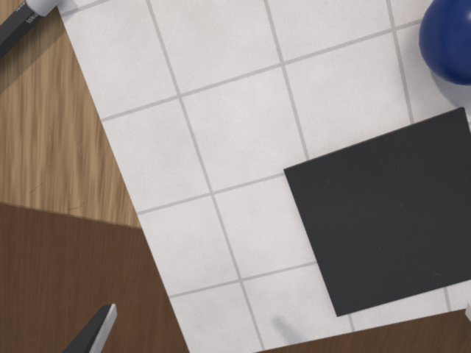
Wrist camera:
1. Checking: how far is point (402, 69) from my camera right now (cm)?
17.5
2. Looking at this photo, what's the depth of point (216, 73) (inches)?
7.1
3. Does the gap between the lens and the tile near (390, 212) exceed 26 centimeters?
no
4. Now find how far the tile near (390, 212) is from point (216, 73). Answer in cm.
10.3
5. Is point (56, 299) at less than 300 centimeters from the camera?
yes
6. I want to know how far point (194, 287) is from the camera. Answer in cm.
21.0
